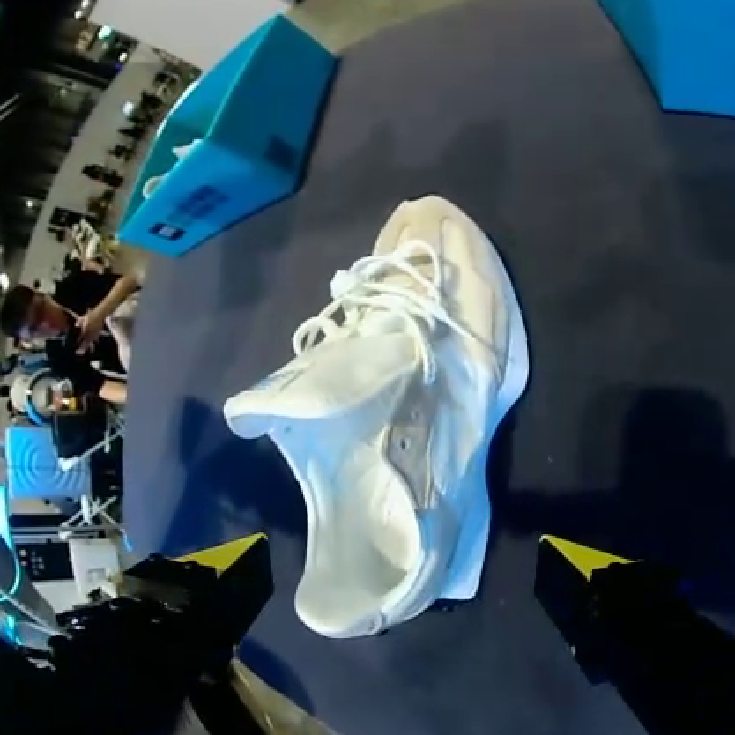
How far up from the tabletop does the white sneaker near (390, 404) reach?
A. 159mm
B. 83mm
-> A
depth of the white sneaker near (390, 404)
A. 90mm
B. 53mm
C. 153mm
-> C
